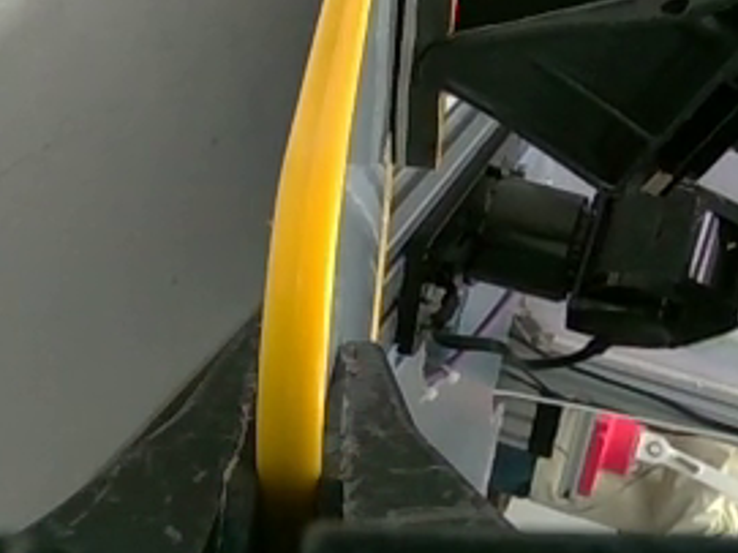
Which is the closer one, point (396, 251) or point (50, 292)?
point (50, 292)

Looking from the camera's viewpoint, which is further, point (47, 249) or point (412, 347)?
point (412, 347)

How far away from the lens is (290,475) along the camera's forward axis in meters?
0.097

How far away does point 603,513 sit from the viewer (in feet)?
5.829

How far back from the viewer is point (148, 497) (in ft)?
0.292

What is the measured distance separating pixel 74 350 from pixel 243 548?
0.162 m

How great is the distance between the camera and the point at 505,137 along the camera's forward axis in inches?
24.63

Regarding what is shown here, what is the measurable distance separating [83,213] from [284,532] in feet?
0.475

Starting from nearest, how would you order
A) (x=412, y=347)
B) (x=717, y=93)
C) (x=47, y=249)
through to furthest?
1. (x=47, y=249)
2. (x=717, y=93)
3. (x=412, y=347)

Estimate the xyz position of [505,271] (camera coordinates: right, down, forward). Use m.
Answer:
(0.073, -0.003, 0.580)

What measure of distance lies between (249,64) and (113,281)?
0.074m

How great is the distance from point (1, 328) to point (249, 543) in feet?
0.442

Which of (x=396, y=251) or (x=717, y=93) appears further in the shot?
(x=396, y=251)

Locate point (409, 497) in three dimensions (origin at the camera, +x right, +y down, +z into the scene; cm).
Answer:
(0.3, 1.8, 8.9)

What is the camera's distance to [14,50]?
0.623ft

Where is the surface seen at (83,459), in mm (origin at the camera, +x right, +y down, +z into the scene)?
(-69, 44, 257)

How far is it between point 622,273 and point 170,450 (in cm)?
46.4

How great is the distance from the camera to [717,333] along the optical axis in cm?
54.0

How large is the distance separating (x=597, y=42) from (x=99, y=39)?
0.172 m

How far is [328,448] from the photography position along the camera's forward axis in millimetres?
102

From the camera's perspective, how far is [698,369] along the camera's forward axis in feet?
2.922

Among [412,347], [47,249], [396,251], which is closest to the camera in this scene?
[47,249]

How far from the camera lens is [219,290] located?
30.9cm
